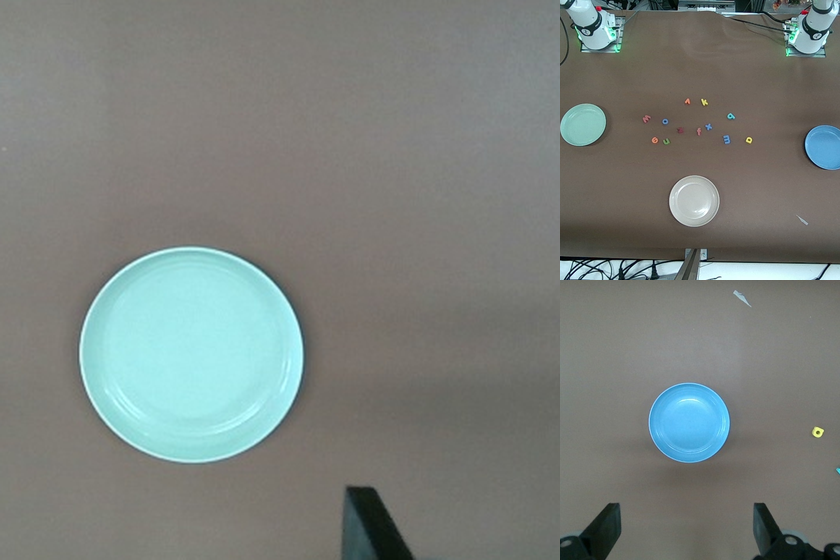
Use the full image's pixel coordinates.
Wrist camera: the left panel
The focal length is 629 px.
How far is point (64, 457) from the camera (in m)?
0.601
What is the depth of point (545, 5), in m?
0.518
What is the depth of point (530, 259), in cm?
55.2
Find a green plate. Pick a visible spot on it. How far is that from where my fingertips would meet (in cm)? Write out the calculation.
Where the fingertips would meet: at (164, 500), depth: about 16.4 cm
Green plate: at (193, 351), depth: about 57.4 cm
Forward = object depth - fingertip depth = 57.4 - 16.4 = 41.0 cm
Right of the fingertips: about -0.1 cm
Down from the fingertips: about 1.3 cm
Total distance = sqrt(forward^2 + right^2 + down^2) = sqrt(41.0^2 + (-0.1)^2 + 1.3^2) = 41.0 cm
